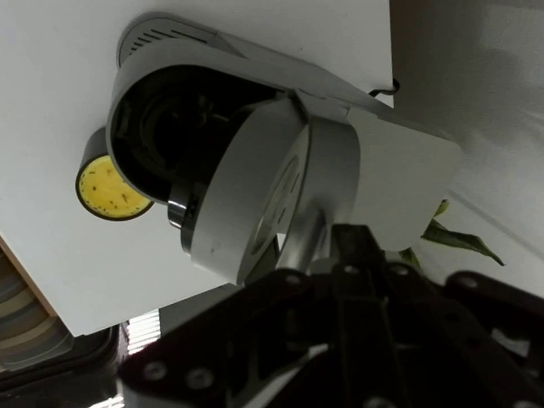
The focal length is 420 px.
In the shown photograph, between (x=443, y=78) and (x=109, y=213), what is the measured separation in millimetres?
688

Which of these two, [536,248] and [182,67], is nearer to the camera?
[182,67]

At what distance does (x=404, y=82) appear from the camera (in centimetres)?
97.1

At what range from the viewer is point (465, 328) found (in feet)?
0.302

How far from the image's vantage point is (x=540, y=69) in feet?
2.036

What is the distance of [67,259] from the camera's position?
62.4cm

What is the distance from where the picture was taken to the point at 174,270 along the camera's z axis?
0.691 metres

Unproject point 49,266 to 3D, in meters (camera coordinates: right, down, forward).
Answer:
(-0.330, 0.092, 0.623)

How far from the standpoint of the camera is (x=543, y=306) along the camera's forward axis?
0.109m

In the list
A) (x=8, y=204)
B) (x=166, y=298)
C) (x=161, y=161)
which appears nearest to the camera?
(x=161, y=161)

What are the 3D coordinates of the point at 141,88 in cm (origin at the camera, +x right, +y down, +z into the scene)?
(-8.5, -7.6, 27.5)

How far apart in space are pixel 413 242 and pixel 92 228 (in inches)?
17.86

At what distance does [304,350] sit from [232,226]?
0.281 feet

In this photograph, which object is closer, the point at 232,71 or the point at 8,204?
the point at 232,71

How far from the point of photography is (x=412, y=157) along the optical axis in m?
0.341

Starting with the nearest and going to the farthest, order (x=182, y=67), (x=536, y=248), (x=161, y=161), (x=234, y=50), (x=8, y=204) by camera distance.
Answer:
(x=182, y=67) < (x=161, y=161) < (x=234, y=50) < (x=8, y=204) < (x=536, y=248)

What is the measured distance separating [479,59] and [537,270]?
421 millimetres

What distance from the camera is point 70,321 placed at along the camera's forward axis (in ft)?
2.238

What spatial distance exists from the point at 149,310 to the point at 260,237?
1.872 feet

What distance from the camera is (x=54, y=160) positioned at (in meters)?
0.550

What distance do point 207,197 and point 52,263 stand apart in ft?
1.723

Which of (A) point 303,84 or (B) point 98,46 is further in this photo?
(B) point 98,46

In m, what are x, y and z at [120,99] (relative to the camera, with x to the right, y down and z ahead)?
(-0.097, -0.067, 0.269)
